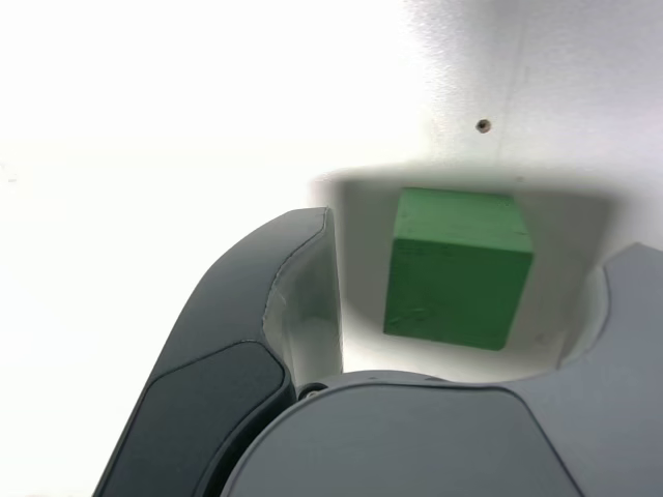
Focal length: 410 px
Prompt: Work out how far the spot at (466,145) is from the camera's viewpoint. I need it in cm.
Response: 13.2

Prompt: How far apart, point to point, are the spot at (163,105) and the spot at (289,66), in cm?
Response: 5.1

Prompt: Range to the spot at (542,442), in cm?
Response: 5.1

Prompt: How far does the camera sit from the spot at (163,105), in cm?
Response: 14.7

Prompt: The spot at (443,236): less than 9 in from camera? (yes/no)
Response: Yes.

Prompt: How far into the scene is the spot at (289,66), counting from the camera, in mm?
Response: 132

